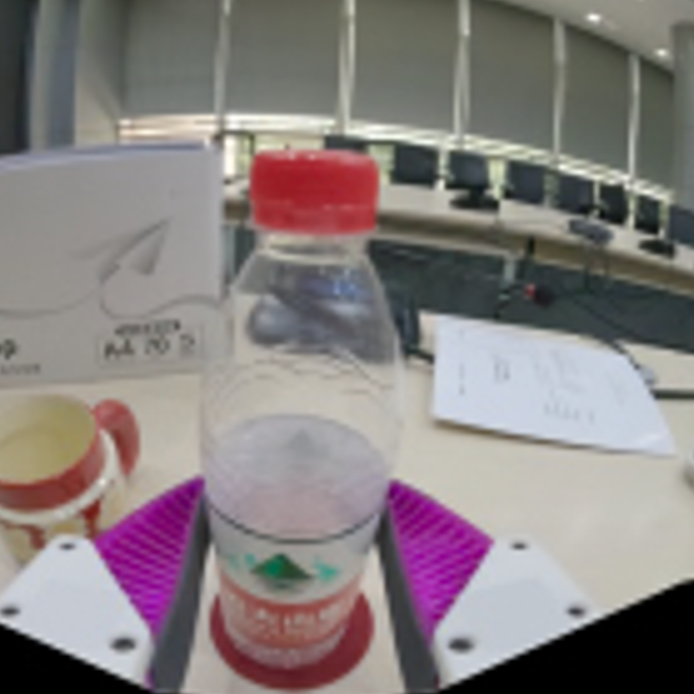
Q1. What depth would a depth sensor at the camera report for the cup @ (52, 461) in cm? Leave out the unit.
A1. 16.9

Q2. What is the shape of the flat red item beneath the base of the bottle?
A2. The flat red item is round.

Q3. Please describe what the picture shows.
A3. The picture shows a gripper with its fingers on either side of a partly filled clear bottle on a pale table, with a mug, a white box and a sheet of paper nearby and a row of dark chairs in the background.

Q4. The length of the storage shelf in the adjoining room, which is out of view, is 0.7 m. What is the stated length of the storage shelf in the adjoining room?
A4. It is 0.7 m.

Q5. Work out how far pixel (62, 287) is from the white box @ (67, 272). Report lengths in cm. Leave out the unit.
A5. 1.5

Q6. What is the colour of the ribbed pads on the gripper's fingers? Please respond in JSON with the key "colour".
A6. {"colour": "purple"}

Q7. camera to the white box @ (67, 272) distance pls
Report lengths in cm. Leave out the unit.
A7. 31.9

